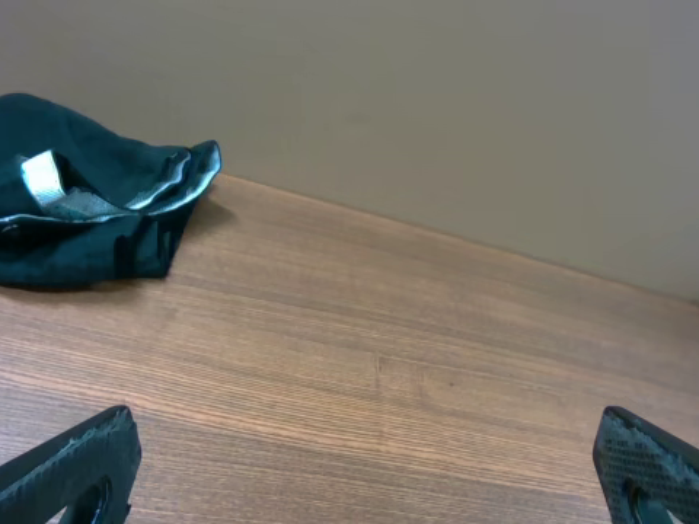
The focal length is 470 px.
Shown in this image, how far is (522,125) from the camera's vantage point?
1.848ft

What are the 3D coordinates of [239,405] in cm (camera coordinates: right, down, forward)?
(-7.1, 9.3, 30.9)

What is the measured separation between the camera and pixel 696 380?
50.2cm

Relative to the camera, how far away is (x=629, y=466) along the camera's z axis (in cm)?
8.1

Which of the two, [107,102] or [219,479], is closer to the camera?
[219,479]

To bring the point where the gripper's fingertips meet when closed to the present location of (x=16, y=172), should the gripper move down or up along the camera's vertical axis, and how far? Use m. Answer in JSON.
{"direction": "up", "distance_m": 0.095}

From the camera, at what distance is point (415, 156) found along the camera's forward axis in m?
0.588

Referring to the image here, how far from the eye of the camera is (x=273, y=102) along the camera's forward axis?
55.8 centimetres

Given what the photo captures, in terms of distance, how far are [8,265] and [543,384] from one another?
1.420ft

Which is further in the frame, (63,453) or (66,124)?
(66,124)

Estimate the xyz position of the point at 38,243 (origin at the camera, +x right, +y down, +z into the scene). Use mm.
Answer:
(-218, -13, 341)

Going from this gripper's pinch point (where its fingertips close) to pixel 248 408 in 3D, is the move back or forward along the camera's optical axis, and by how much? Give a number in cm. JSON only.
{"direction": "forward", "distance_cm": 21.3}

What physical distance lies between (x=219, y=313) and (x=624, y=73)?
20.23 inches

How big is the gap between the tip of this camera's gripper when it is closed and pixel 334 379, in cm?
26.3

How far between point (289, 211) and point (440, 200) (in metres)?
0.199

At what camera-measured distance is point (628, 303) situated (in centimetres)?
62.5

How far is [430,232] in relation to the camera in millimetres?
637

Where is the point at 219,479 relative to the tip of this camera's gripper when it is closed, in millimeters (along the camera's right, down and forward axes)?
(-75, 86, 167)

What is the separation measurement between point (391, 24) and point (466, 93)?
117 mm

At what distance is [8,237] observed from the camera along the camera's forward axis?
0.331m

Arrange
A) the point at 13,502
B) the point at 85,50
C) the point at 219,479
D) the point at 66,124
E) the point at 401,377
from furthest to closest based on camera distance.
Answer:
the point at 85,50 > the point at 66,124 > the point at 401,377 > the point at 219,479 > the point at 13,502

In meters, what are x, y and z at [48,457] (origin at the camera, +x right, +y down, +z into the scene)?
(-0.045, 0.030, 0.073)

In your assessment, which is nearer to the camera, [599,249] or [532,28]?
[532,28]

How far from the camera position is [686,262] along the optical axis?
26.02 inches

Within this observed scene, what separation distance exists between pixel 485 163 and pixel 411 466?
1.339 ft

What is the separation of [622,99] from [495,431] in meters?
0.430

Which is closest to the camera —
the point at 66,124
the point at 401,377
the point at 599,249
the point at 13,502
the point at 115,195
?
the point at 13,502
